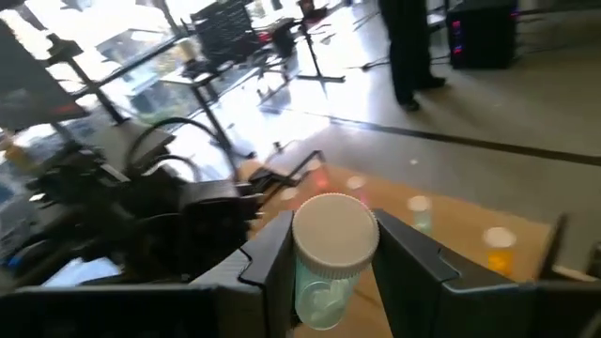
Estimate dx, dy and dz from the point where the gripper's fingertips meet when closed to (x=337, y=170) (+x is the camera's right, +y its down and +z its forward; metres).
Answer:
(0.050, -0.016, 0.490)

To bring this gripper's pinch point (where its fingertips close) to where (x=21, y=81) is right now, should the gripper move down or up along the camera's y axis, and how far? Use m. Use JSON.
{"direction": "up", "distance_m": 0.272}

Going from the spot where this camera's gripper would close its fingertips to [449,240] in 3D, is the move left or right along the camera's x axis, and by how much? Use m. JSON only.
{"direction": "right", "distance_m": 0.182}

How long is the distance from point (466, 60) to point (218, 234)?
2.907 meters

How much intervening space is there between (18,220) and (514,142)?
2411 millimetres

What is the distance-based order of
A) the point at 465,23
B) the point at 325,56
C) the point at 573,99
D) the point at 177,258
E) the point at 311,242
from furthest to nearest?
the point at 325,56 > the point at 465,23 > the point at 573,99 > the point at 177,258 > the point at 311,242

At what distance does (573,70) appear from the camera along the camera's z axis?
6.951 feet

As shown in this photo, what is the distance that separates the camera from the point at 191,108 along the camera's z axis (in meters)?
3.835

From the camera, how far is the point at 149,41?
11.021 feet

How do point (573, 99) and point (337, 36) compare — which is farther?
point (337, 36)

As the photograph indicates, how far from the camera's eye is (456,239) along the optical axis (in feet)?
1.338

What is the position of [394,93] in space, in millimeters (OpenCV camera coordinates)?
(740, -636, 2553)

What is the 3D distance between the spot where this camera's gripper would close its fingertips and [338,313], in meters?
0.039

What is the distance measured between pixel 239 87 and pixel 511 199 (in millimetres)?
3450

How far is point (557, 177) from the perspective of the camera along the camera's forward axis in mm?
1538

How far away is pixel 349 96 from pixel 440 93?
0.843 m

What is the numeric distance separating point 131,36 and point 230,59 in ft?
5.572

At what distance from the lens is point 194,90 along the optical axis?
250.9 cm

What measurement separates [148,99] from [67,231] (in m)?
3.016

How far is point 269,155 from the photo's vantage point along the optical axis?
263.1 centimetres

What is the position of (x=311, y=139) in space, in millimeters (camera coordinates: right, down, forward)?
(41, -257, 2626)

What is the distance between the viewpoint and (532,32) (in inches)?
103.18

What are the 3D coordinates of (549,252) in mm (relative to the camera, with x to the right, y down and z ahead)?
(290, 99, 360)

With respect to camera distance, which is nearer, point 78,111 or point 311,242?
point 311,242

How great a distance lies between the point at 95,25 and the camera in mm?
3110

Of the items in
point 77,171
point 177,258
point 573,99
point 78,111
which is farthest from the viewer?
point 573,99

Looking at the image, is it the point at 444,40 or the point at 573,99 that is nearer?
the point at 573,99
